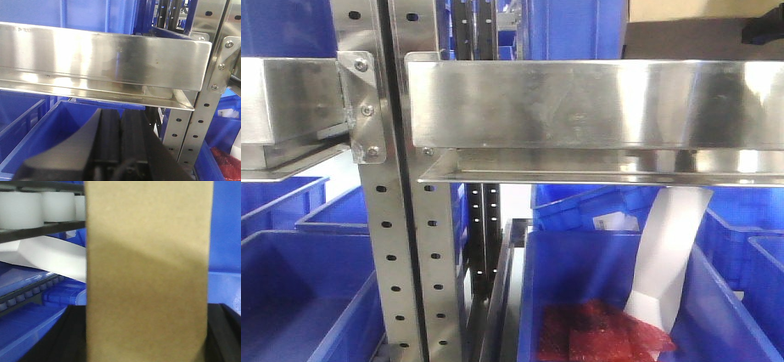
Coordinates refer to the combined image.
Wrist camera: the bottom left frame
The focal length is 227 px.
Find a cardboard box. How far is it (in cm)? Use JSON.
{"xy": [148, 270], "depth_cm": 8.8}
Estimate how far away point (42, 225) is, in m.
0.144
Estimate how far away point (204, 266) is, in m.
0.087
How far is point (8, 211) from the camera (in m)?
0.124
